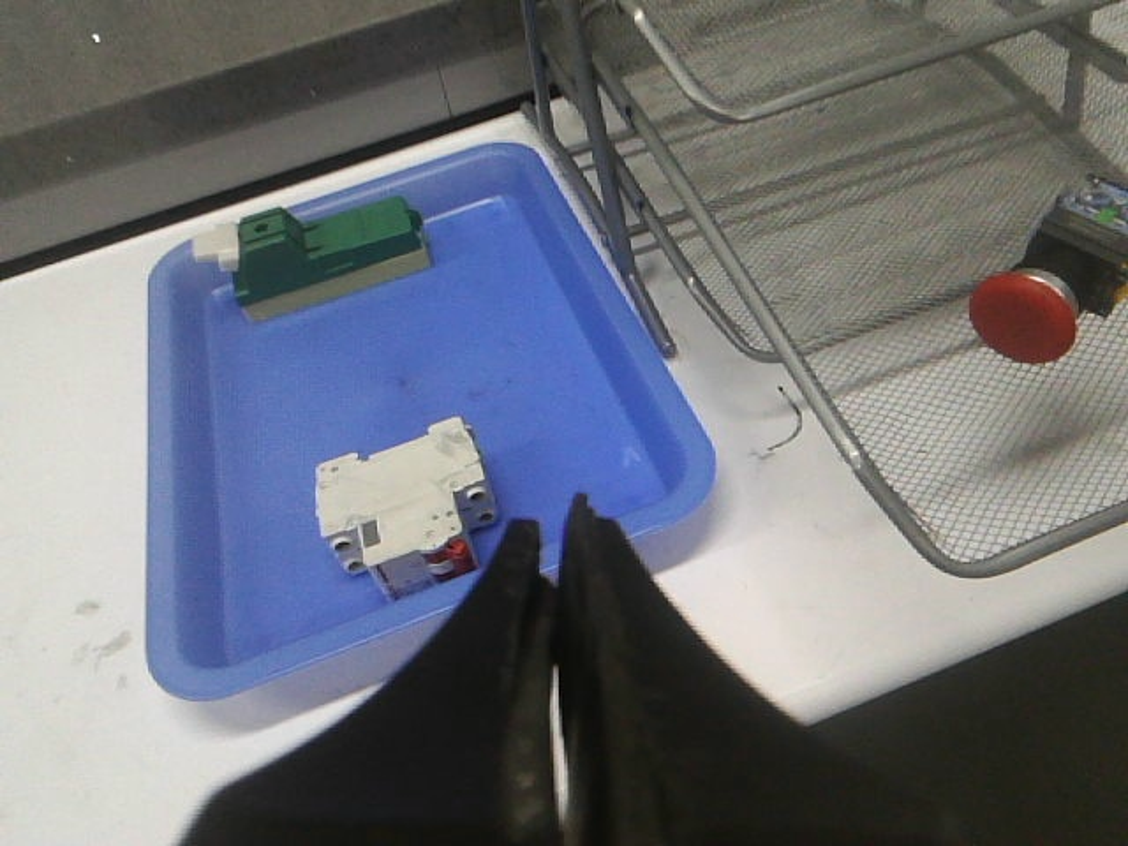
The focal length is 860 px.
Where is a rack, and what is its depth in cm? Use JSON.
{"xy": [864, 154], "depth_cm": 54.8}
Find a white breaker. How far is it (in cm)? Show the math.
Location: (400, 510)
Opposite edges: (328, 541), (489, 484)
Size in pixels = √((489 - 328)² + (541 - 484)²) = 171 px
Actual size ≈ 7.5 cm
Distance from the camera = focal length · actual size / size in pixels = 860 · 7.5 / 171 = 37.7 cm
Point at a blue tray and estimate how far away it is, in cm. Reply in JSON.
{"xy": [515, 335], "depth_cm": 49.5}
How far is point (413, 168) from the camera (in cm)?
56.9
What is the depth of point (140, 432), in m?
0.493
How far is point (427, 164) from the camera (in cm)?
57.0
